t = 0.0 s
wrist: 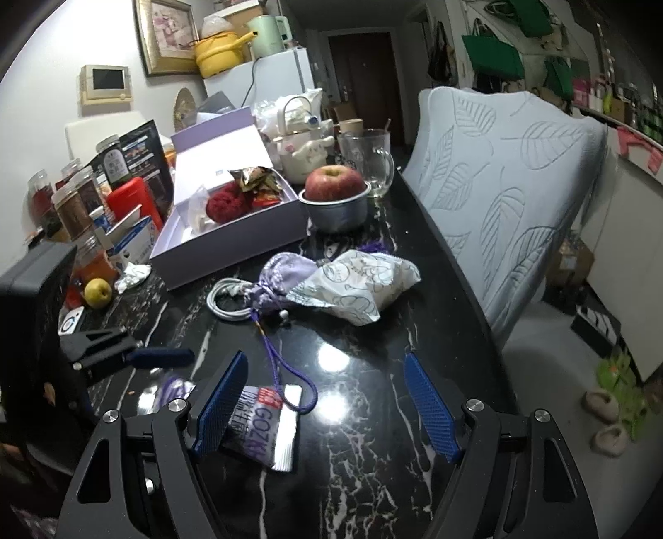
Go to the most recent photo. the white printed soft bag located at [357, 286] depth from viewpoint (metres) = 0.204
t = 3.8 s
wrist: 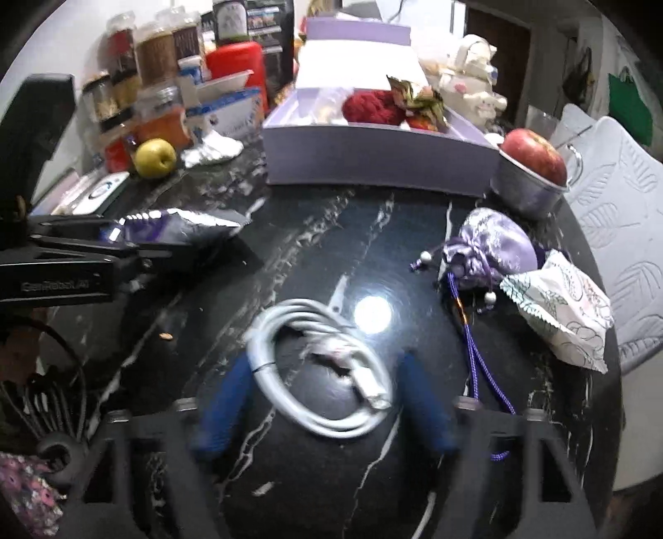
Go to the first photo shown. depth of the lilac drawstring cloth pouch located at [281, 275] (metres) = 0.241
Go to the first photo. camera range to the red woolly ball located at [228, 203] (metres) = 0.415
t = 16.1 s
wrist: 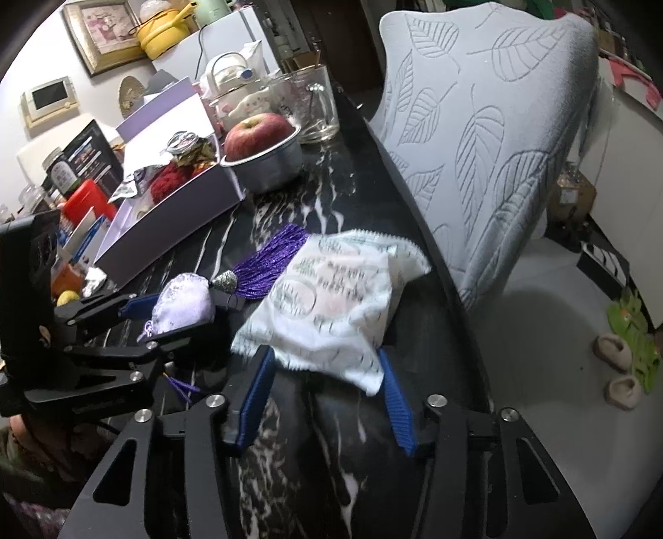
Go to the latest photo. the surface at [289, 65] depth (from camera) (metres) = 0.812
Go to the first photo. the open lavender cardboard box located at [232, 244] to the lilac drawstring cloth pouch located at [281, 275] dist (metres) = 0.120
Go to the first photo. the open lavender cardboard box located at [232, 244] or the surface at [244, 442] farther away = open lavender cardboard box located at [232, 244]
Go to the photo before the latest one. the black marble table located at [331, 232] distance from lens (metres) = 0.182
